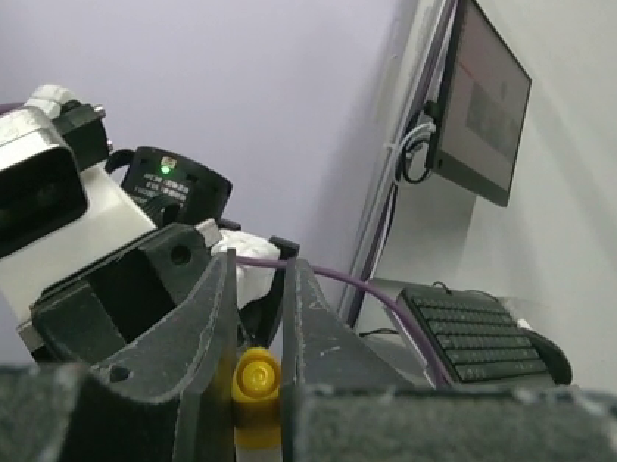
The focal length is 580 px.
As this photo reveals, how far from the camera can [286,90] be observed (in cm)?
77.8

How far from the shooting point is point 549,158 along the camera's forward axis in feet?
3.221

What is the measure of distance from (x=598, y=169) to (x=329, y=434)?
1.113 meters

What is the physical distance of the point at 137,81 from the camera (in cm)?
70.9

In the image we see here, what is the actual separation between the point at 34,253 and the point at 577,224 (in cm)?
100.9

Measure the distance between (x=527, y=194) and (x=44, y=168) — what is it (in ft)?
3.055

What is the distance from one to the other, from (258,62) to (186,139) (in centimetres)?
14.1

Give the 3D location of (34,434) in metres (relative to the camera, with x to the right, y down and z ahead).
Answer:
(-0.015, 0.011, 0.032)

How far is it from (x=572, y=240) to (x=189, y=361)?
1.065 metres

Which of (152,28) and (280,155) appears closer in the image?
(152,28)

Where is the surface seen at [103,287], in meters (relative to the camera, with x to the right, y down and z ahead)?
(-0.068, 0.019, 0.190)

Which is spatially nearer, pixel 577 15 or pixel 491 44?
pixel 491 44

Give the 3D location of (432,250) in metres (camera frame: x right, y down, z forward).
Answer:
(0.202, 0.032, 0.956)

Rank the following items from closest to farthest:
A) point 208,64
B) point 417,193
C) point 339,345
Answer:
1. point 339,345
2. point 208,64
3. point 417,193

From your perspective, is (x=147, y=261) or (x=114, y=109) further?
(x=114, y=109)

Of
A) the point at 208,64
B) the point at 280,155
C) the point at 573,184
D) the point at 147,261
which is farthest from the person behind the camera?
the point at 573,184

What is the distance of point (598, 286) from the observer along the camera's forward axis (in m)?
1.069

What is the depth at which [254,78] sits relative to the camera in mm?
759

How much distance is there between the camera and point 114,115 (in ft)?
2.314

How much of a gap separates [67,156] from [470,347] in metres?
0.616

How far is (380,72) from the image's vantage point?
82.4cm

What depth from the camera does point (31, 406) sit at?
1.29 inches

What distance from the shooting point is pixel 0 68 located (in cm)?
65.3
